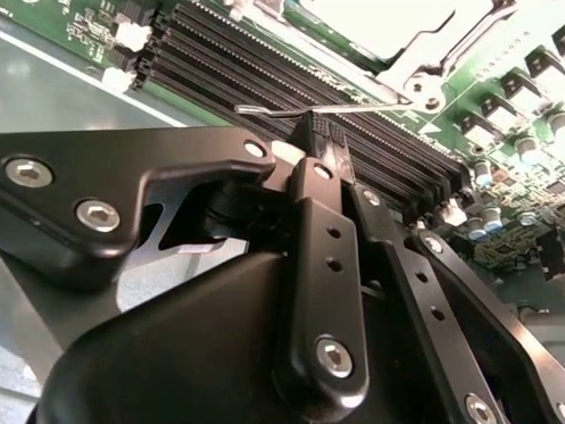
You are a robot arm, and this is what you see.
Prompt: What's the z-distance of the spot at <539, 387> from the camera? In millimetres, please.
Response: 92

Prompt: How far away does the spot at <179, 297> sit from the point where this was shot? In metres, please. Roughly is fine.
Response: 0.07

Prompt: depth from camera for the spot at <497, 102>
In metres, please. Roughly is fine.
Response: 0.17

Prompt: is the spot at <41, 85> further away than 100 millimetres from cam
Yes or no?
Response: yes

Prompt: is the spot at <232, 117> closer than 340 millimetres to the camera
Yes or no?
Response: yes

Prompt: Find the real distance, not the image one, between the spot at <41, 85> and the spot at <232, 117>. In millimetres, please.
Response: 73

